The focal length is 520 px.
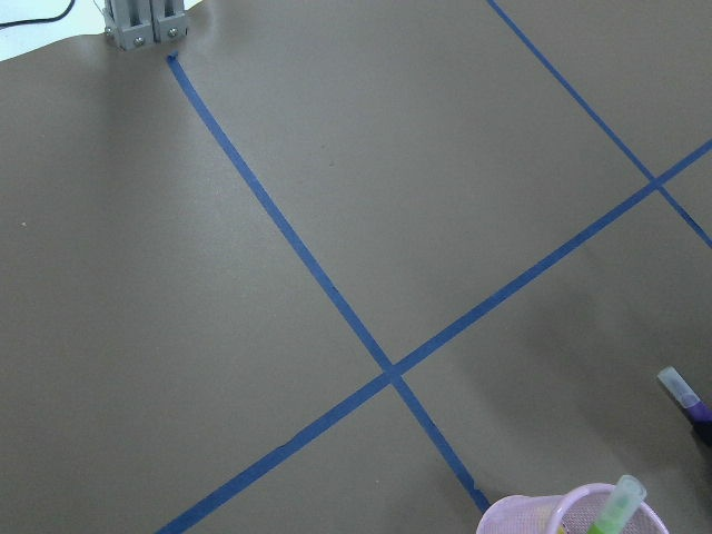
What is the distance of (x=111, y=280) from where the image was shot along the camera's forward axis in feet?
1.261

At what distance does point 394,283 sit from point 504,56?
336 mm

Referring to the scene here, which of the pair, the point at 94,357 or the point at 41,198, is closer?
the point at 94,357

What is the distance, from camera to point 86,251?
0.389 meters

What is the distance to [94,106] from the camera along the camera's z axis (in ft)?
1.448

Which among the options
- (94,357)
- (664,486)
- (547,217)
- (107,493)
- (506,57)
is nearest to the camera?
(107,493)

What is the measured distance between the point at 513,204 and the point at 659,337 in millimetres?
186

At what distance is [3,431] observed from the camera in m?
0.329

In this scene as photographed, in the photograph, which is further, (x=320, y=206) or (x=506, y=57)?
(x=506, y=57)

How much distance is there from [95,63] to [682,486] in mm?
624

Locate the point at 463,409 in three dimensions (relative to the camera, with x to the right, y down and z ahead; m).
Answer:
(0.085, 0.112, 0.411)

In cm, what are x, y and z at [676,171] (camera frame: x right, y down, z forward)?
(37.0, -11.2, 59.3)

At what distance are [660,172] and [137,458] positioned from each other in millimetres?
596

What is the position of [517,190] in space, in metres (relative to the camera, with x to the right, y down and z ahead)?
(0.163, -0.079, 0.521)

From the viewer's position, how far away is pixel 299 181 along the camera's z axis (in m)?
0.461

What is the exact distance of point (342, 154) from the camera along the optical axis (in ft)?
1.594

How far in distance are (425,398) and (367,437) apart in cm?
5.7

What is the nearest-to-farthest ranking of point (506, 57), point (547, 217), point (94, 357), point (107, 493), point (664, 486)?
point (107, 493) → point (94, 357) → point (664, 486) → point (547, 217) → point (506, 57)

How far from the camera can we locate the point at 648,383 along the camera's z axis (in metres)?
0.465

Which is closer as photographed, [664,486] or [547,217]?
[664,486]

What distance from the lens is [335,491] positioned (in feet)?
1.189

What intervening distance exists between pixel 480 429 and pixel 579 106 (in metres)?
0.403

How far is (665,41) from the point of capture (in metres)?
0.699
